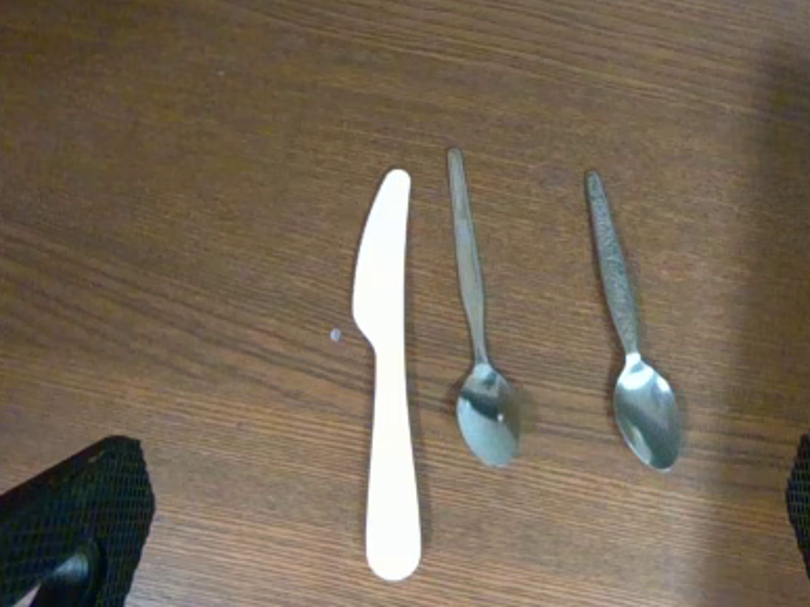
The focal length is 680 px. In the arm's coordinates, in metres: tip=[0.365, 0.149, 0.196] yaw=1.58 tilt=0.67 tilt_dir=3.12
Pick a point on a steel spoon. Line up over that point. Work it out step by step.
Steel spoon: at (647, 411)
Spot straight below the gripper: (462, 409)
Gap right in the picture ≈ 0.081 m
Gap up in the picture ≈ -0.001 m
Picture right, in the arm's axes = (cos(yaw), sin(yaw)) = (cos(1.58), sin(1.58)) = (-0.009, 1.000)
Picture up, in the arm's axes = (-sin(yaw), cos(yaw)) = (-1.000, -0.009)
Move = gap right × picture right + gap up × picture up = 0.081 × (-0.009, 1.000) + (-0.001) × (-1.000, -0.009) = (0.000, 0.081) m
Target = tip + move = (0.365, 0.149) + (0.000, 0.081) = (0.365, 0.230) m
Length of the move = √(0.000² + 0.081²) = 0.081 m
Lined up before the move (within 0.02 m)? 0.081 ≥ 0.02, so no
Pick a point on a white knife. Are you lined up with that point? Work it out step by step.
White knife: at (377, 285)
Spot straight below the gripper: (462, 409)
Gap right in the picture ≈ -0.039 m
Gap up in the picture ≈ 0.053 m
Picture right, in the arm's axes = (cos(yaw), sin(yaw)) = (cos(1.58), sin(1.58)) = (-0.009, 1.000)
Picture up, in the arm's axes = (-sin(yaw), cos(yaw)) = (-1.000, -0.009)
Move = gap right × picture right + gap up × picture up = -0.039 × (-0.009, 1.000) + 0.053 × (-1.000, -0.009) = (-0.053, -0.039) m
Target = tip + move = (0.365, 0.149) + (-0.053, -0.039) = (0.312, 0.110) m
Length of the move = √((-0.053)² + (-0.039)²) = 0.066 m
Lined up (within 0.02 m)? 0.066 ≥ 0.02, so no
